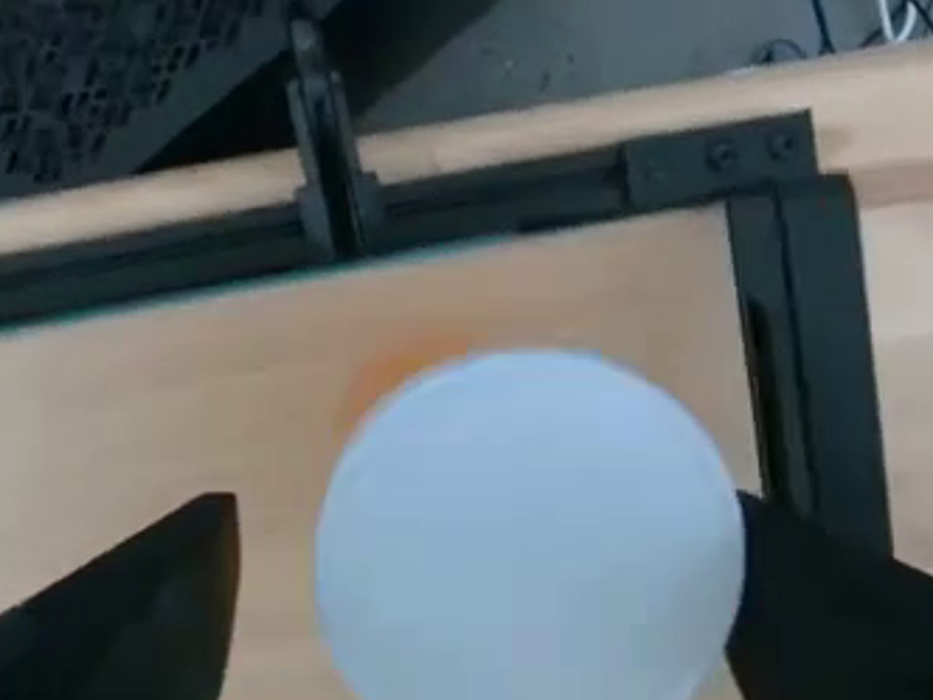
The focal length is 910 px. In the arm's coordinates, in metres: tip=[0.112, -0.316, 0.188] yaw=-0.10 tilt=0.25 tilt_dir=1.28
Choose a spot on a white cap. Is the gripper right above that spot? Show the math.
White cap: at (529, 552)
Where the gripper would land: (468, 523)
Gap right in the image ≈ 0.002 m
Gap up in the image ≈ 0.003 m
Image right, in the arm's axes = (cos(yaw), sin(yaw)) = (cos(-0.10), sin(-0.10)) = (0.995, -0.100)
Image up, in the arm's axes = (-sin(yaw), cos(yaw)) = (0.100, 0.995)
Move = gap right × image right + gap up × image up = 0.002 × (0.995, -0.100) + 0.003 × (0.100, 0.995) = (0.002, 0.003) m
Target = tip + move = (0.112, -0.316) + (0.002, 0.003) = (0.114, -0.313) m
Length of the move = √(0.002² + 0.003²) = 0.004 m
Lined up (within 0.02 m)? 0.004 < 0.02, so yes
